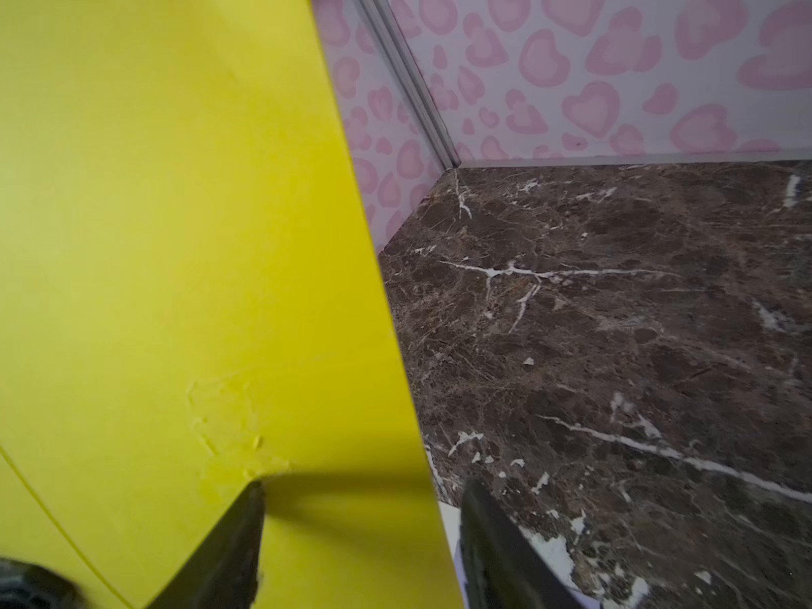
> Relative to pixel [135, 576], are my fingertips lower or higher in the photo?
higher
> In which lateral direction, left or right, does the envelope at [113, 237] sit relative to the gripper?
left
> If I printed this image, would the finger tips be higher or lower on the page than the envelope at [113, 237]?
lower
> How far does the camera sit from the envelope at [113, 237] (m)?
0.065
